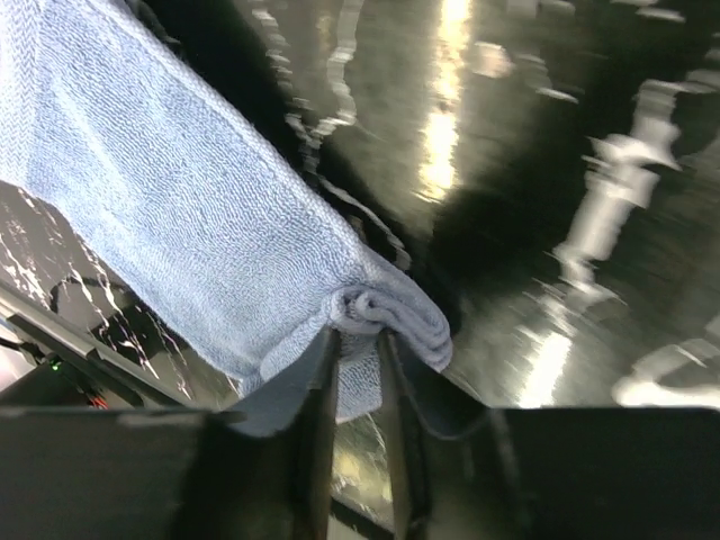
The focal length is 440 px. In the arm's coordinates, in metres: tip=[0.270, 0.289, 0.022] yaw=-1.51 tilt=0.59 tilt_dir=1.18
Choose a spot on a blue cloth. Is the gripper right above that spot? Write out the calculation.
Blue cloth: pixel (171, 186)
Spot straight below the gripper: (359, 332)
Offset right in the picture ≈ -0.077 m
Offset up in the picture ≈ 0.037 m
Picture right, in the arm's axes = (cos(yaw), sin(yaw)) = (cos(-1.51), sin(-1.51)) = (0.061, -0.998)
Picture up, in the arm's axes = (-sin(yaw), cos(yaw)) = (0.998, 0.061)
Move = offset right * picture right + offset up * picture up = -0.077 * (0.061, -0.998) + 0.037 * (0.998, 0.061) = (0.032, 0.079) m
New position = tip + move = (0.270, 0.289) + (0.032, 0.079) = (0.302, 0.368) m
Length of the move = sqrt(0.032^2 + 0.079^2) = 0.085 m
Lined up (within 0.02 m)? 0.085 >= 0.02, so no
